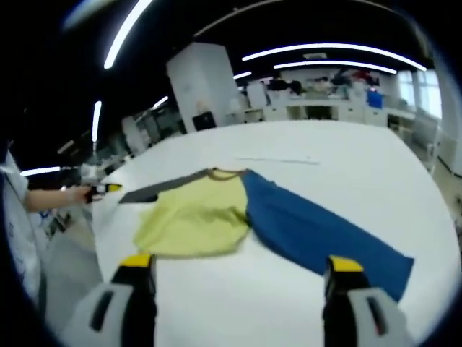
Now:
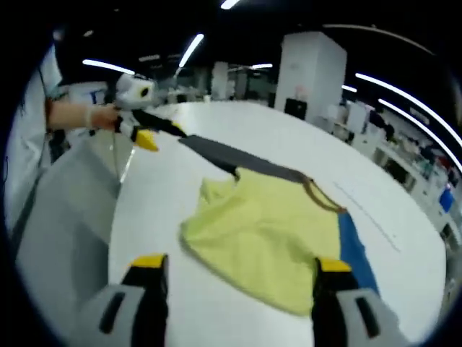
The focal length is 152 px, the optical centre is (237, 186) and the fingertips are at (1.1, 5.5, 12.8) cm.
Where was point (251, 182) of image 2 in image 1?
[169, 196]
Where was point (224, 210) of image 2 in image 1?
[155, 220]
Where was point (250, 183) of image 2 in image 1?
[168, 197]
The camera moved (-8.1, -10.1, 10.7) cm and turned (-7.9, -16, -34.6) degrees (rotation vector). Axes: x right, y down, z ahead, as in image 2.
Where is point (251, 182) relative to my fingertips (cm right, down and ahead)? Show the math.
Match in image 1: (169, 196)
Lens distortion: too large to triangulate
Depth by eye ≈ 33.0 cm
Right of the camera = (x - centre x) · depth / focal length = (251 - 237) · 33.0 / 152 = 3.0 cm
Down from the camera = (y - centre y) · depth / focal length = (182 - 186) · 33.0 / 152 = -0.9 cm
Offset = (right, down, depth) - fingertips = (3.0, -0.9, 33.0) - (1.1, 5.5, 12.8) = (1.9, -6.4, 20.2) cm
Between the fingers? no
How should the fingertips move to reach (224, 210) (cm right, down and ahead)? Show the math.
Match in image 1: (155, 220)
Lens distortion: too large to triangulate
Depth by eye ≈ 24.7 cm
Right of the camera = (x - centre x) · depth / focal length = (224 - 237) · 24.7 / 152 = -2.1 cm
Down from the camera = (y - centre y) · depth / focal length = (210 - 186) · 24.7 / 152 = 3.9 cm
Offset = (right, down, depth) - fingertips = (-2.1, 3.9, 24.7) - (1.1, 5.5, 12.8) = (-3.2, -1.6, 11.9) cm
Between the fingers? no
